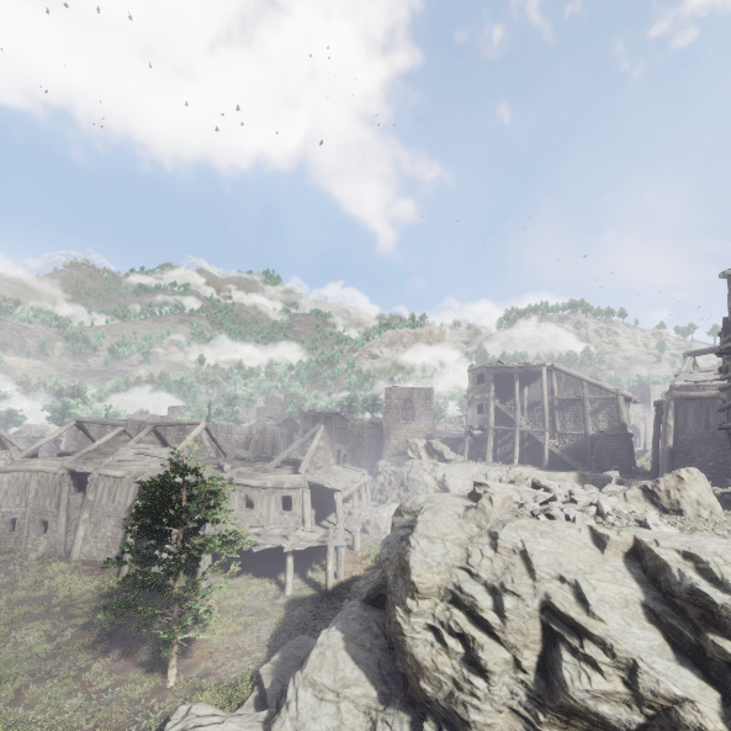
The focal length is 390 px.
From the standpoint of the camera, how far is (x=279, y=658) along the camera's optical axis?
44.4ft

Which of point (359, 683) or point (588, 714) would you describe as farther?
point (359, 683)

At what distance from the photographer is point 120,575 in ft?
71.3

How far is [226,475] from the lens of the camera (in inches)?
927

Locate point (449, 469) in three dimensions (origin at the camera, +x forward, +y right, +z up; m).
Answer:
(30.71, 6.61, -8.33)

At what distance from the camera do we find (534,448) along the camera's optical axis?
1334 inches

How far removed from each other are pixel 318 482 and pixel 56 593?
1425 centimetres

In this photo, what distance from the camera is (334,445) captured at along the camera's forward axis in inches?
2684

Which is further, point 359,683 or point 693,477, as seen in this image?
point 693,477

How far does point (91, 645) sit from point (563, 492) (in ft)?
61.4

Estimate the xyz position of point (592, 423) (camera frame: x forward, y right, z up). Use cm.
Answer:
(3141, 1828, -485)

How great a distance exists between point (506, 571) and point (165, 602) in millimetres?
18130

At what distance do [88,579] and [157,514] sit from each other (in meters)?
15.0

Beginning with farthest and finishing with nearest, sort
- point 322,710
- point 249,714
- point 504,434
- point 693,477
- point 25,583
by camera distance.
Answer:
point 504,434
point 25,583
point 693,477
point 249,714
point 322,710

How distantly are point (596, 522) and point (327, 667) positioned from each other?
25.4ft

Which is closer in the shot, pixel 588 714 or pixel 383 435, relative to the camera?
pixel 588 714

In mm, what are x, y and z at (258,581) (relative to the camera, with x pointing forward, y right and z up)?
(21721, -5966, -12163)

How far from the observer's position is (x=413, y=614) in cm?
870

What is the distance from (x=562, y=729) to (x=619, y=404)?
2858 centimetres

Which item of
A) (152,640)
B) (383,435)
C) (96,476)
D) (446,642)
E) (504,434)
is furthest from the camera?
(383,435)

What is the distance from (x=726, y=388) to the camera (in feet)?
48.9

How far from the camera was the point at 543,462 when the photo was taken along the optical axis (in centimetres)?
3115

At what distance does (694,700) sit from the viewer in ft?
20.0
